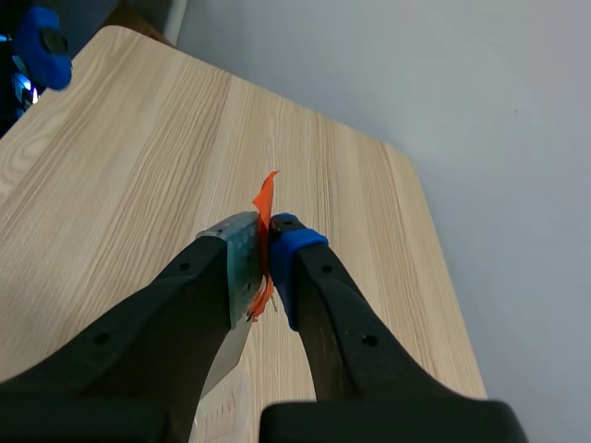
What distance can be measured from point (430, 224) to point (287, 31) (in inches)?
19.62

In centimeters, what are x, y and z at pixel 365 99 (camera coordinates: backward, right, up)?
(-73.3, 13.0, 24.4)

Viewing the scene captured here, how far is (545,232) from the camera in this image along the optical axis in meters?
0.66

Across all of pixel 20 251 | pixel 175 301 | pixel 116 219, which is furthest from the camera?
pixel 116 219

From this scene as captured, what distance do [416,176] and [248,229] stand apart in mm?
649

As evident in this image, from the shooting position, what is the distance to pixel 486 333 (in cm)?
81.8

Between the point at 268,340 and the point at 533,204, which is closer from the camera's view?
the point at 268,340

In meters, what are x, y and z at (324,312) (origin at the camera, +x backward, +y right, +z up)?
(-0.076, 0.005, -0.019)

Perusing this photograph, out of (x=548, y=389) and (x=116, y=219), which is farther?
(x=548, y=389)

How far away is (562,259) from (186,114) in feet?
2.31

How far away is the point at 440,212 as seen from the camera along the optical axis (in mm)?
756

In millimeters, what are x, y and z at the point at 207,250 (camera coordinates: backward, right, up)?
(-96, -25, -8)

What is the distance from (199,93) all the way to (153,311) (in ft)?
1.77

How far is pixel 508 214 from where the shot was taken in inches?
26.98

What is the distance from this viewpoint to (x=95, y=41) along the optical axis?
51.2 cm

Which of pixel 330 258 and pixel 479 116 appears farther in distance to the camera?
pixel 479 116

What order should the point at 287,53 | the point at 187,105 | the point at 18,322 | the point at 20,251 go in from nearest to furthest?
1. the point at 18,322
2. the point at 20,251
3. the point at 187,105
4. the point at 287,53

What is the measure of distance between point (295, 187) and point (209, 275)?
17.13 inches

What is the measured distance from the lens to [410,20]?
24.77 inches

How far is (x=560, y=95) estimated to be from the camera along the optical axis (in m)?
0.56

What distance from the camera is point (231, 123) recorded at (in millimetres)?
544

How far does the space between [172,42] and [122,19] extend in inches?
5.04

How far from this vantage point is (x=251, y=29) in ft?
2.65
